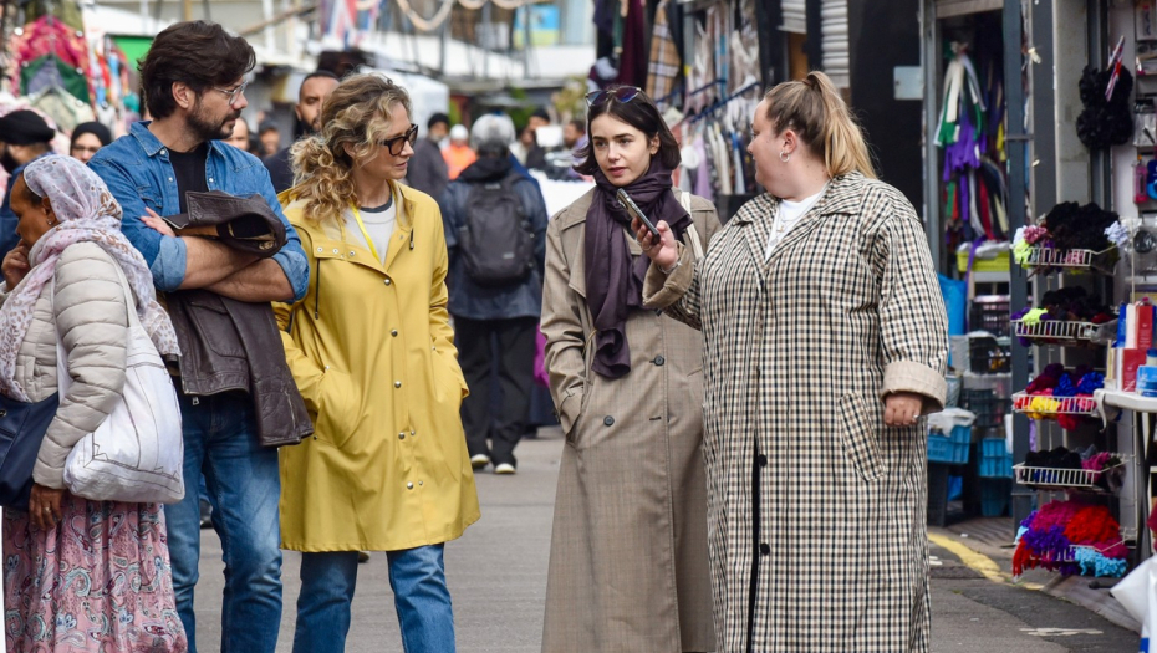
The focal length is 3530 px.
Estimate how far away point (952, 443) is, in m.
18.453
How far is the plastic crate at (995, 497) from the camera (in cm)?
1925.0
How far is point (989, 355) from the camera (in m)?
18.828
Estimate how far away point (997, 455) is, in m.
18.672
